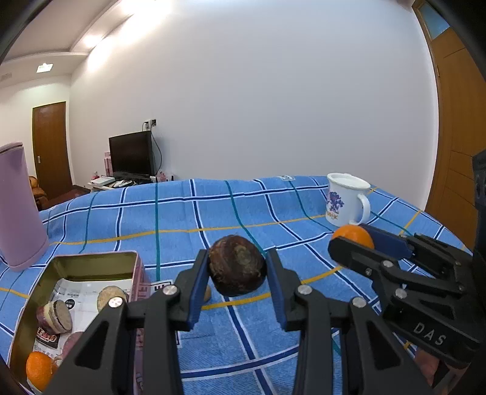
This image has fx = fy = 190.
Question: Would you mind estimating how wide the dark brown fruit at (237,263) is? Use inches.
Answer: 1.3 inches

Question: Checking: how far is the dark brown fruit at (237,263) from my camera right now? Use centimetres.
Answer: The depth is 10.4 centimetres.

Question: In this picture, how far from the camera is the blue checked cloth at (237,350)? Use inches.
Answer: That's 5.2 inches.

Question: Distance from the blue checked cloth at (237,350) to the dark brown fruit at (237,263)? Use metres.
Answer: Close to 0.101 metres.

